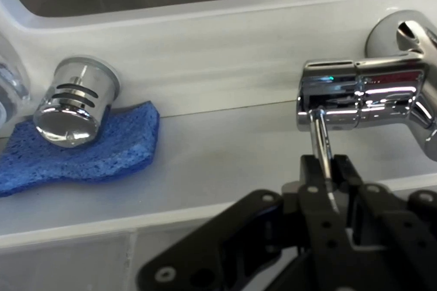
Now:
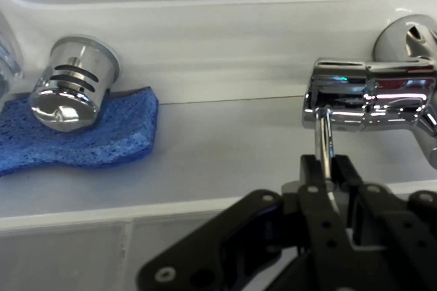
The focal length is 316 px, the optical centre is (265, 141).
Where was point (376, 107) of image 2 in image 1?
[367, 103]
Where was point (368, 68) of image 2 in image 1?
[356, 65]
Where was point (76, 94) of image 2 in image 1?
[78, 111]
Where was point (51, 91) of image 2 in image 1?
[54, 108]
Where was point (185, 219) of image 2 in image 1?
[188, 226]
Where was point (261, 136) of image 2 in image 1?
[260, 141]
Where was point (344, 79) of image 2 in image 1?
[331, 78]
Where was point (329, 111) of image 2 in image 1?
[322, 111]
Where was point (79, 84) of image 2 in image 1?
[80, 100]
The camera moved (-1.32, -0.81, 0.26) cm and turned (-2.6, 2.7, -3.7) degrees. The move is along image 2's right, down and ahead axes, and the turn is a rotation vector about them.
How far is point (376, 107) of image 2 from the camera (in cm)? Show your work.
In image 1: (367, 103)
Lens distortion: small
With the camera's turn undone = (367, 103) rotated by (2.6, -2.7, 3.7) degrees = (354, 95)
Parallax in x = 354 - 376 = -22 px
Pixels from centre = 354 - 265 = 89 px
Depth = (focal length * move right - pixels from centre * move ahead) / parallax = (316 * (-1.32) - 89 * 0.26) / (-22) = (-417.12 - 23.14) / (-22) = -440.26 / (-22) = 20.0 cm
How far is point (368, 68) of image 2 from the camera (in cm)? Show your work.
In image 1: (356, 65)
Lens distortion: small
With the camera's turn undone = (356, 65) rotated by (2.6, -2.7, 3.7) degrees = (346, 56)
Parallax in x = 346 - 368 = -22 px
Pixels from centre = 346 - 265 = 81 px
Depth = (focal length * move right - pixels from centre * move ahead) / parallax = (316 * (-1.32) - 81 * 0.26) / (-22) = (-417.12 - 21.06) / (-22) = -438.18 / (-22) = 19.9 cm
